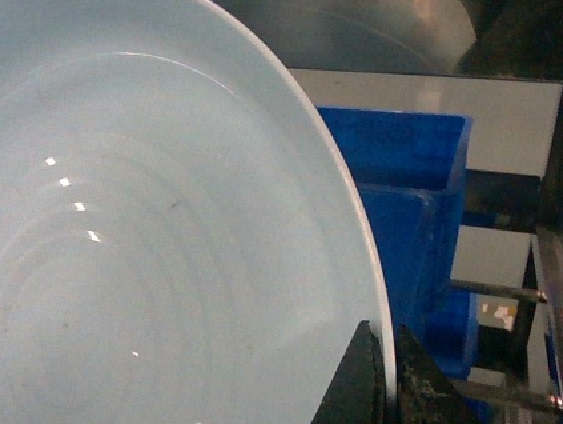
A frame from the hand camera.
The camera sees the spot at pixel (19, 298) at a depth of 14.9 cm.
From where the picture was taken, the spot at pixel (60, 48) is about 14.2 cm away.
Looking through the camera, the spot at pixel (88, 330) is about 13.6 cm away.
The camera sees the spot at pixel (184, 312) at a depth of 12.5 cm.
